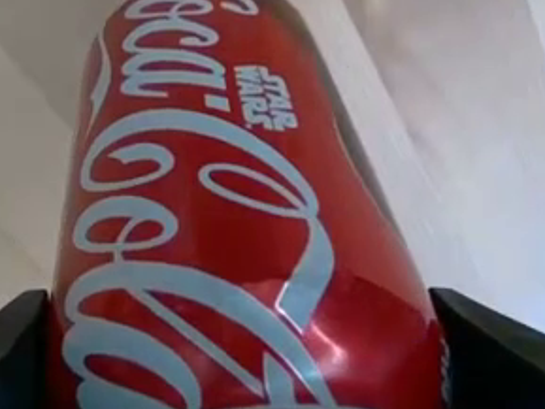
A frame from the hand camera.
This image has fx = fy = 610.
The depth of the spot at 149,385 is 7 cm.
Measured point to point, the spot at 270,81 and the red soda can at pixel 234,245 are 4 cm apart.
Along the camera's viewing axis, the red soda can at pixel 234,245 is 8 cm out.
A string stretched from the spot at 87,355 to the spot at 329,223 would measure 4 cm.
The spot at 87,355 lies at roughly 8 cm from the camera.
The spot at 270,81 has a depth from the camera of 11 cm.
